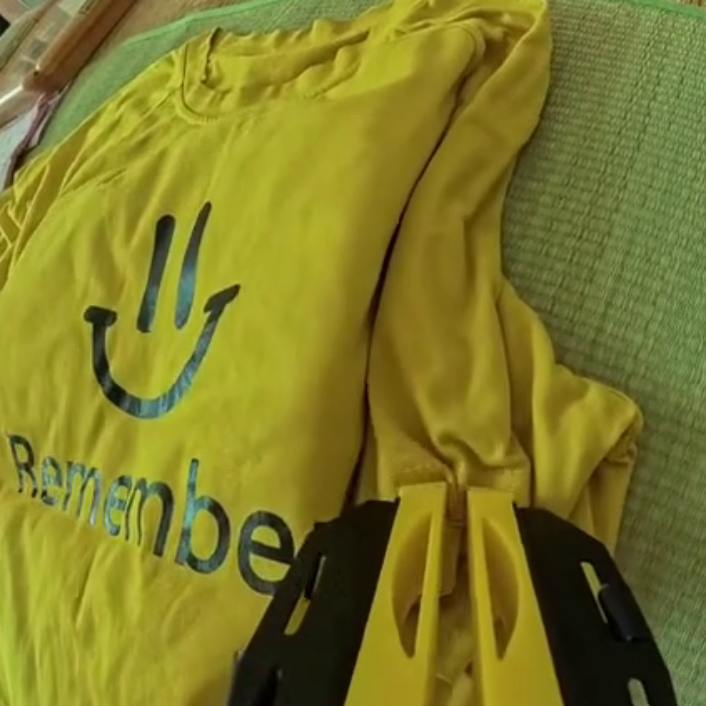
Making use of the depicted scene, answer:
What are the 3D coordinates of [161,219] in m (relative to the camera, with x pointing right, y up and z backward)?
(-0.138, 0.101, -0.334)

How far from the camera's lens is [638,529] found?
0.153 m

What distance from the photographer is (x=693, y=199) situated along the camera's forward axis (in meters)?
0.193

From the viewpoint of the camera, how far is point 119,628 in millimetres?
245

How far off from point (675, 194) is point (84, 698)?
47.8 centimetres

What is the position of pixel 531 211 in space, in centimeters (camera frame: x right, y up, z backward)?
(8.6, 7.6, -22.8)

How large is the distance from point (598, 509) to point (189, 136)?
1.253ft

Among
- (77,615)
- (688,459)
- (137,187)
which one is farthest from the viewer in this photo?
(137,187)

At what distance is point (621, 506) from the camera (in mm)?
158

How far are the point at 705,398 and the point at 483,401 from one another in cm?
9.8

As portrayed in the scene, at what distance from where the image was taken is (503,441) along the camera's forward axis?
179 mm

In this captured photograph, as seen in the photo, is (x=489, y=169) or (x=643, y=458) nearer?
(x=643, y=458)

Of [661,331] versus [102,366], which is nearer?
[661,331]

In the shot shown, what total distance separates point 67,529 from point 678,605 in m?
0.379

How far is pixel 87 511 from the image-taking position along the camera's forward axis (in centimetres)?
29.2

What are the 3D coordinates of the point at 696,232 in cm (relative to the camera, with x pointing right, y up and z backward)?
(15.6, 6.9, -18.7)

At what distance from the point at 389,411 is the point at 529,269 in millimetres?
96

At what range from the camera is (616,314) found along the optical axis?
19.2cm

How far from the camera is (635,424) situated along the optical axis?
0.164m

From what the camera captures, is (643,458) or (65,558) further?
(65,558)

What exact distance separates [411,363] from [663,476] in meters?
0.121

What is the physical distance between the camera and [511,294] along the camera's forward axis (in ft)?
0.698

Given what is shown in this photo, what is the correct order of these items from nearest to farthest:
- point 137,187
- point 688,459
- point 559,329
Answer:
point 688,459, point 559,329, point 137,187
